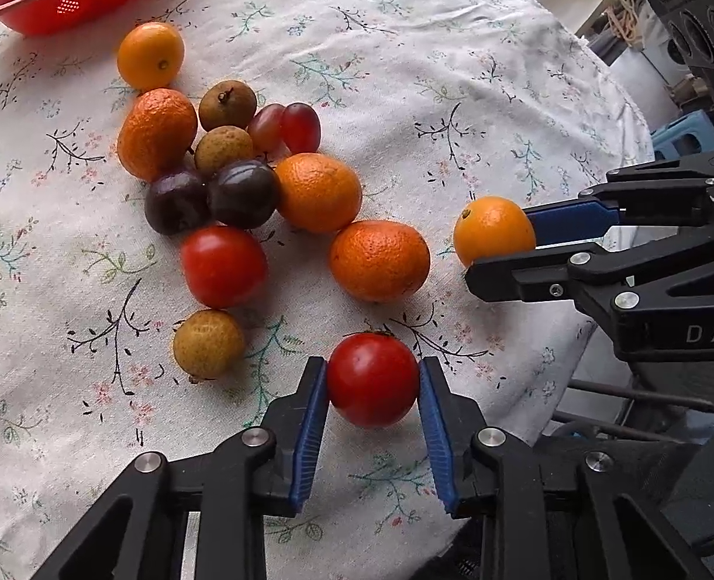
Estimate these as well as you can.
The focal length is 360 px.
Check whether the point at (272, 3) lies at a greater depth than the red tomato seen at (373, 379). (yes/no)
Yes
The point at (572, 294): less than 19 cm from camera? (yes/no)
Yes
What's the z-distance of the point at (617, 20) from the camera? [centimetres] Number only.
62
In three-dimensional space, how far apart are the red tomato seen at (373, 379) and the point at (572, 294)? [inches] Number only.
3
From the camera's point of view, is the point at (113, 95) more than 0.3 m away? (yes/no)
No
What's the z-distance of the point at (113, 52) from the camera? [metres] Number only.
0.15
